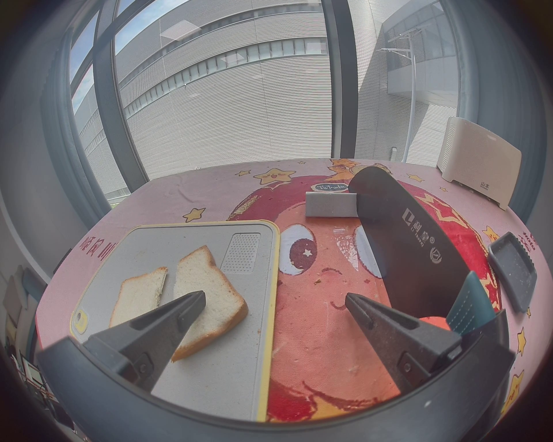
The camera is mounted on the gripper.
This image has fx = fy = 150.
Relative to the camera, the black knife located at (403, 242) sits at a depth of 8.1 cm.
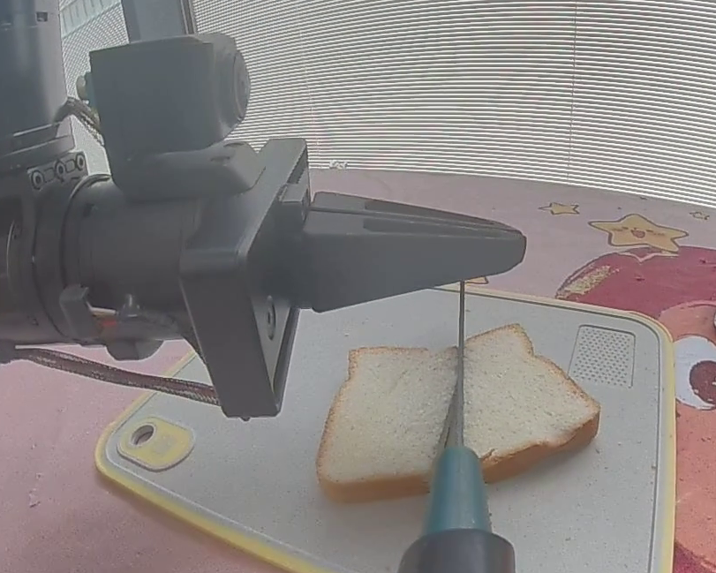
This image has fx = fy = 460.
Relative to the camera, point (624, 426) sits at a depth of 16.4 cm.
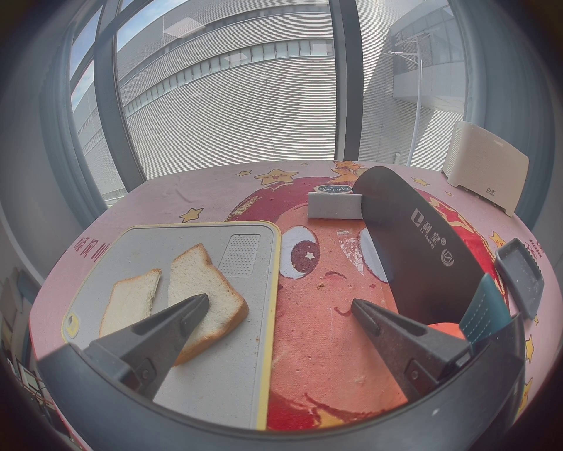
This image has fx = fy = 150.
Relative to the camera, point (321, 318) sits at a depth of 8.9 cm.
